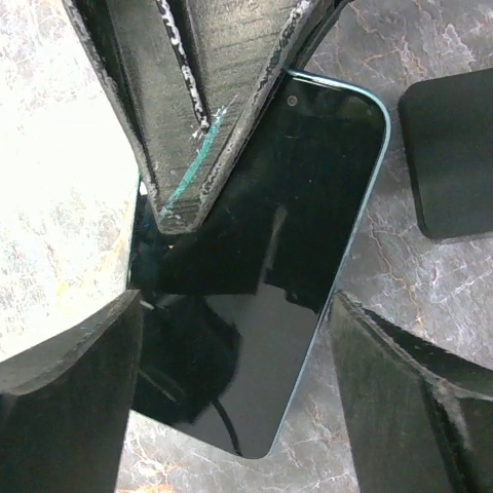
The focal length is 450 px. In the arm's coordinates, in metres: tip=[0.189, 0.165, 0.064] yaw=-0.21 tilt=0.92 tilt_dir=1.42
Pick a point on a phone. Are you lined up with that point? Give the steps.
Phone: at (234, 279)
Spot straight below the gripper: (235, 297)
Error right in the image ≈ 0.001 m
Error up in the image ≈ 0.006 m
Image right, in the arm's axes = (cos(yaw), sin(yaw)) = (cos(-0.21), sin(-0.21)) = (0.978, -0.208)
Image up, in the arm's axes = (-sin(yaw), cos(yaw)) = (0.208, 0.978)
Move = error right × image right + error up × image up = 0.001 × (0.978, -0.208) + 0.006 × (0.208, 0.978) = (0.002, 0.006) m
Goal = tip + move = (0.189, 0.165) + (0.002, 0.006) = (0.191, 0.171) m
Length of the move = √(0.002² + 0.006²) = 0.006 m
Lined up (within 0.02 m)? 0.006 < 0.02, so yes
